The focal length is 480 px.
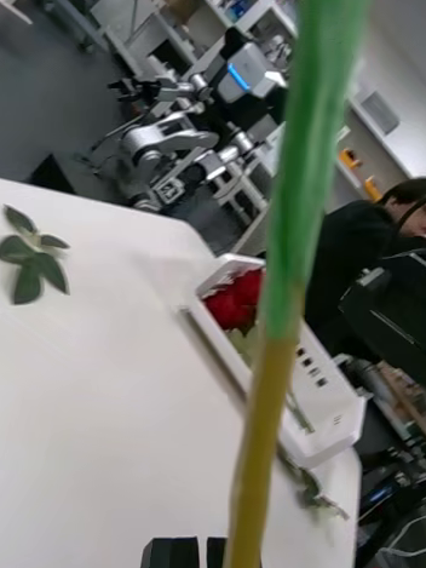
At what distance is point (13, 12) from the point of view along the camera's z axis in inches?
163.81

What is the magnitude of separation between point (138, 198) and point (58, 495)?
216.1 cm

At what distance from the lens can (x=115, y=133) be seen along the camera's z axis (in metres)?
3.626

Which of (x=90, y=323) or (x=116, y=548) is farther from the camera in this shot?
(x=90, y=323)

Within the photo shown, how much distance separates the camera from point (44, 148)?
288.0cm

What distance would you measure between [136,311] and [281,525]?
35.2 centimetres

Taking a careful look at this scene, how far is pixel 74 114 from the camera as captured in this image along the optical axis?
12.258ft

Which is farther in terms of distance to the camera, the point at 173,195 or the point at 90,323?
the point at 173,195

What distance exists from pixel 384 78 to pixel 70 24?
3.625 metres

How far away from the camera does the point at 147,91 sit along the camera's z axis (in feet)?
7.443

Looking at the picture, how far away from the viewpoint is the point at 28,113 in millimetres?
3040

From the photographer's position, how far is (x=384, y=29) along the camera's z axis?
18.438 ft

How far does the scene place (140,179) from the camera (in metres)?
2.371

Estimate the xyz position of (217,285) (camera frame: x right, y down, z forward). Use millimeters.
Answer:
(7, 3, 862)

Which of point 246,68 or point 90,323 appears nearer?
point 90,323

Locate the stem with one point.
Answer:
(281, 326)

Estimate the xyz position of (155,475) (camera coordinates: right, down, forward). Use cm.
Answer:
(-5.9, 19.7, 47.4)

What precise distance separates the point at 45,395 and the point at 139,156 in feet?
6.187
